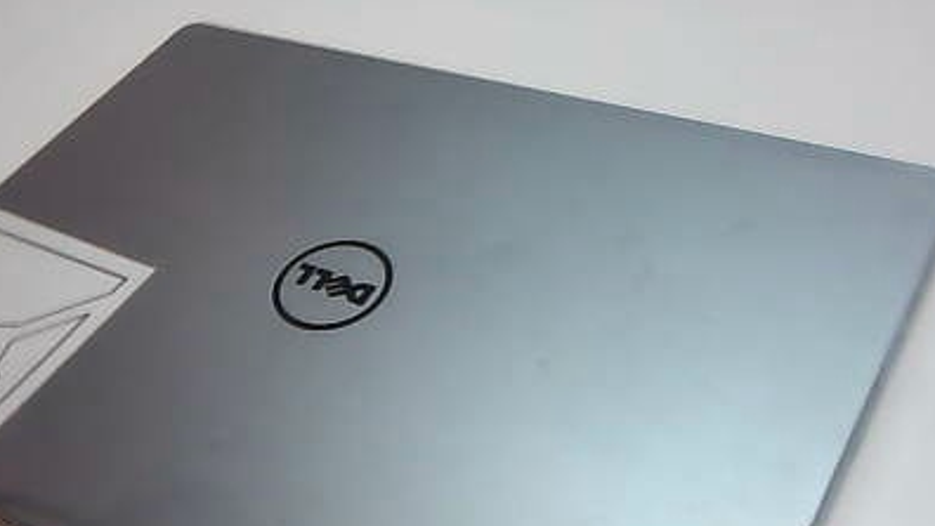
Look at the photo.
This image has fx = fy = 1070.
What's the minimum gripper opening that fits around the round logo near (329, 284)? My estimate is 4.0 cm.
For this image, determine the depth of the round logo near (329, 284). Its depth is about 34.7 cm.
